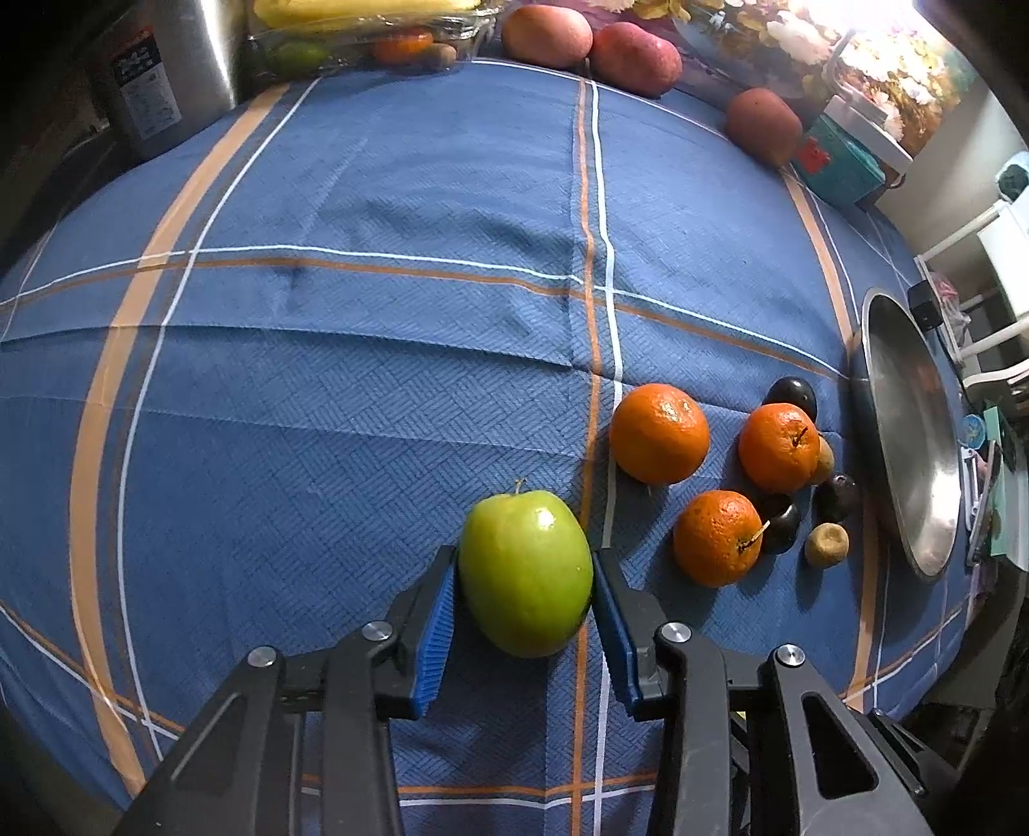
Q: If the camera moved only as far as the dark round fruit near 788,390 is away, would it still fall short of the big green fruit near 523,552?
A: no
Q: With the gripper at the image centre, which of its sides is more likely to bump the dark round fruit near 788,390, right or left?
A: right
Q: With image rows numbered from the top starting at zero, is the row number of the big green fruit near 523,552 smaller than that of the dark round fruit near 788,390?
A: no
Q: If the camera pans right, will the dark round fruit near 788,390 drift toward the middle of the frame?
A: yes
